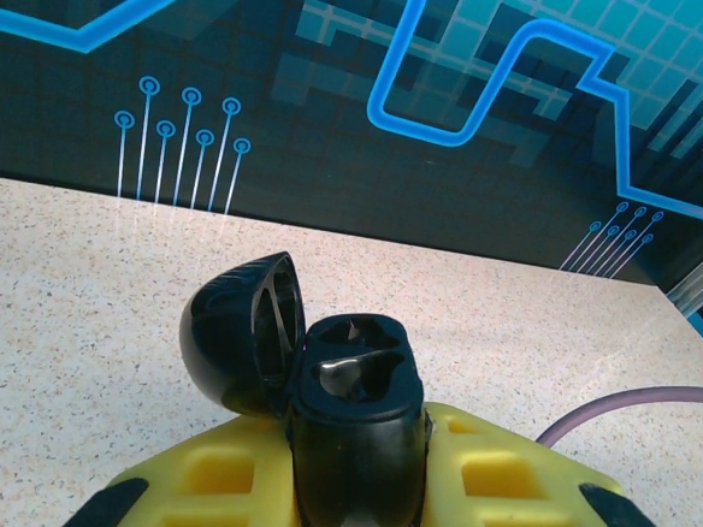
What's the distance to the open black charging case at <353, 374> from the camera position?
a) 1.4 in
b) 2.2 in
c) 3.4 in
c)
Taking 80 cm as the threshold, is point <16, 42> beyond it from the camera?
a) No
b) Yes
a)
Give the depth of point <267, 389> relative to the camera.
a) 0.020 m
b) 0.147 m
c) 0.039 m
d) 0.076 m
d)
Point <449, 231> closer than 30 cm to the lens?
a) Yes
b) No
b)
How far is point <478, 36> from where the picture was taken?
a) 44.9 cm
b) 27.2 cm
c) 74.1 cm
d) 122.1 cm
a)
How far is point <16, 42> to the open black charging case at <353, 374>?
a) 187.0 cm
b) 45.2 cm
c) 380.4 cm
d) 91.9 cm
b)
